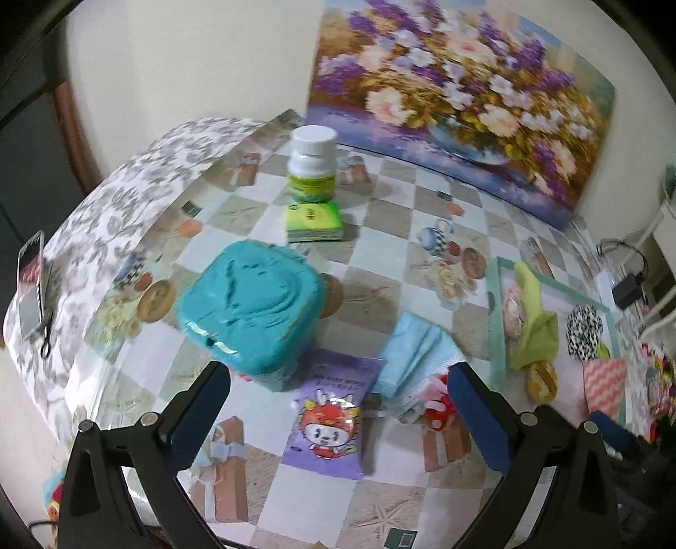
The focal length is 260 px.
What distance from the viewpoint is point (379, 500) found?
0.15 m

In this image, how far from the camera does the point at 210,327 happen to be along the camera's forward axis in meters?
0.14

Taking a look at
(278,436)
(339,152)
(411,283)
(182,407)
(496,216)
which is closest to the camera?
(182,407)

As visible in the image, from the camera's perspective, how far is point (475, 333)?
0.25 meters

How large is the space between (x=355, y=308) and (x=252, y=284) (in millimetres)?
124

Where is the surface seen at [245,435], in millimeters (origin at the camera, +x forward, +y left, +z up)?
(176, 74, -116)

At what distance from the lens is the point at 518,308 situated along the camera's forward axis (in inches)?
9.22

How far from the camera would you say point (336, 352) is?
20.6 centimetres

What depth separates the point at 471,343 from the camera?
0.24 m

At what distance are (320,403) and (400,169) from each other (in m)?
0.39

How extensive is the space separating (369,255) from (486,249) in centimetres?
17.8

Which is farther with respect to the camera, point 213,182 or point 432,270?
point 213,182

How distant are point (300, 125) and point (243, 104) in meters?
0.18

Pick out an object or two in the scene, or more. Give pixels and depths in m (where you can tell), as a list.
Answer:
- teal lidded box (249, 308): 0.142 m
- purple wipes packet (330, 418): 0.174 m
- white-capped bottle (312, 164): 0.259 m
- light blue face mask (416, 354): 0.210 m
- flower painting (459, 93): 0.312 m
- phone (32, 291)

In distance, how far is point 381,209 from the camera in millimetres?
338

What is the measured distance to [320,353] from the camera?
0.21 meters

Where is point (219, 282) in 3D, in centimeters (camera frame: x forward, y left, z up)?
(14.8, 7.2, 0.5)

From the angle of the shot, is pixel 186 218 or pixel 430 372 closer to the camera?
pixel 430 372
